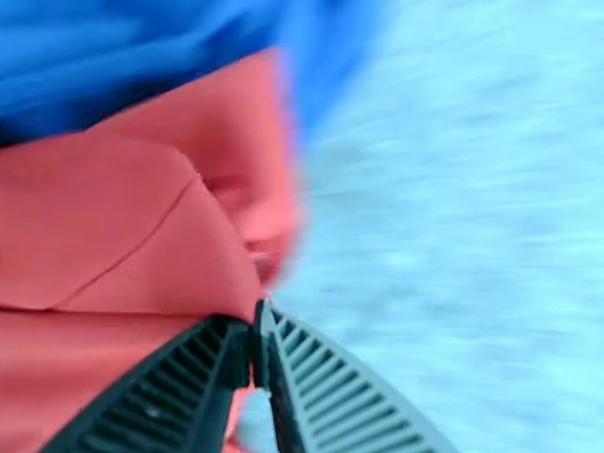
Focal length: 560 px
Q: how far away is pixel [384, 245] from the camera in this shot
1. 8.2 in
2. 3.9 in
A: 1. 8.2 in
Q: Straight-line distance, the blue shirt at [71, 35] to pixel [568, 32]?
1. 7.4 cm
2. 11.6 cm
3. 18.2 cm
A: 3. 18.2 cm
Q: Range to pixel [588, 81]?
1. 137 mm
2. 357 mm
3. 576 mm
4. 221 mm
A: 4. 221 mm
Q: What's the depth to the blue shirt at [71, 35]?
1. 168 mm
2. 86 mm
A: 1. 168 mm
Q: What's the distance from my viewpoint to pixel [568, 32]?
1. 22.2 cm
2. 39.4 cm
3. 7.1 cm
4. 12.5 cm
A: 1. 22.2 cm
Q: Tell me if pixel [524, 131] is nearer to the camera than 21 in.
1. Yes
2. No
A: 1. Yes
